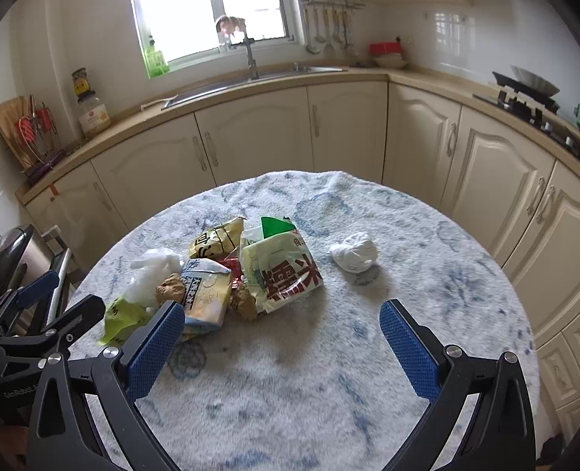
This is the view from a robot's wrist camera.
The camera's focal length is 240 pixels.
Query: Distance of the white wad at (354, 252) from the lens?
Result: 19.8 cm
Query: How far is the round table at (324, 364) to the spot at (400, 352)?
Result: 8.5 cm
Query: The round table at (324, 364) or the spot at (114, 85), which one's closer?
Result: the round table at (324, 364)
